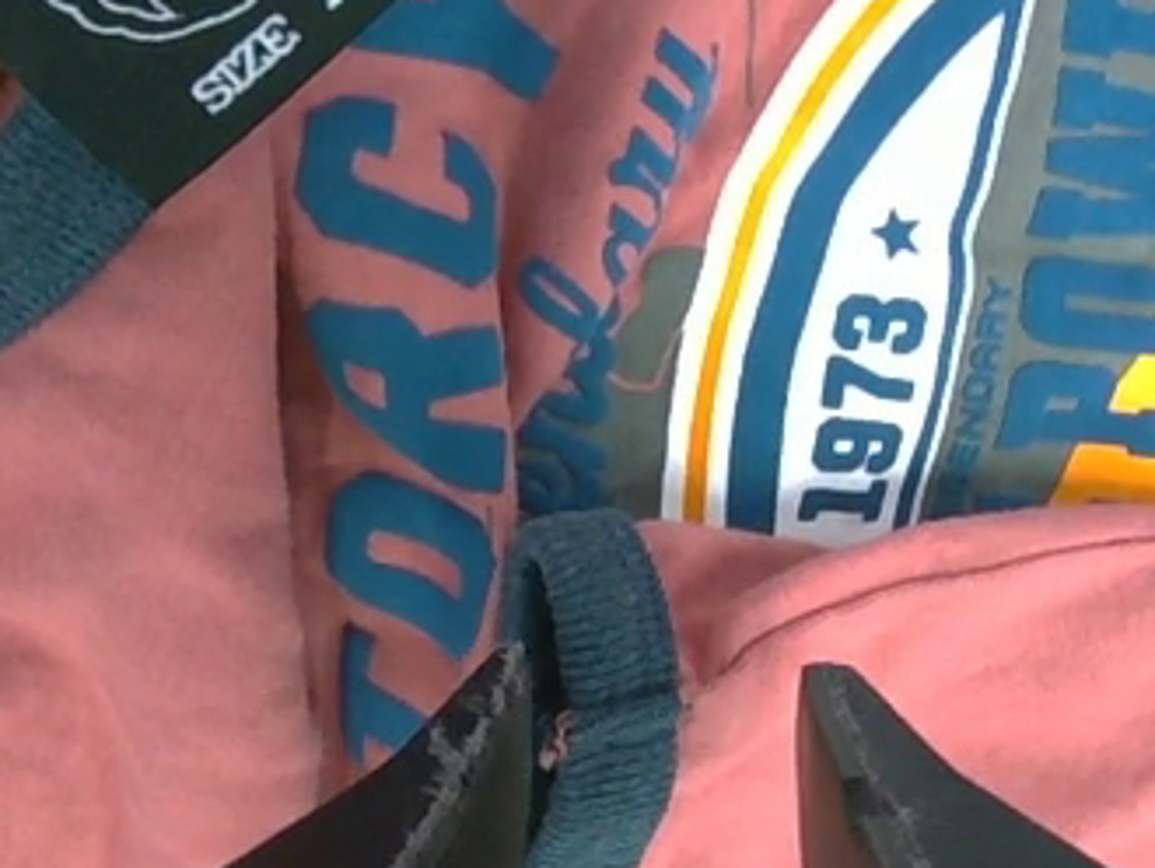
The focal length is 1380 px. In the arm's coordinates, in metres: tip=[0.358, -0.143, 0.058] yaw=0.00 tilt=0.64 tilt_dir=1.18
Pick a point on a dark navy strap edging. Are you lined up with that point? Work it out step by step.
Dark navy strap edging: pixel (586, 603)
Where the gripper would land if lowered straight down: (661, 667)
Offset right in the image: about -0.007 m
Offset up in the image: about 0.007 m
Image right, in the arm's axes = (cos(yaw), sin(yaw)) = (cos(0.00), sin(0.00)) = (1.000, 0.000)
Image up, in the arm's axes = (-sin(yaw), cos(yaw)) = (0.000, 1.000)
Move = offset right * image right + offset up * image up = -0.007 * (1.000, 0.000) + 0.007 * (0.000, 1.000) = (-0.007, 0.007) m
New position = tip + move = (0.358, -0.143) + (-0.007, 0.007) = (0.351, -0.136) m
Length of the move = sqrt((-0.007)^2 + 0.007^2) = 0.010 m
Lined up (within 0.02 m)? 0.010 < 0.02, so yes
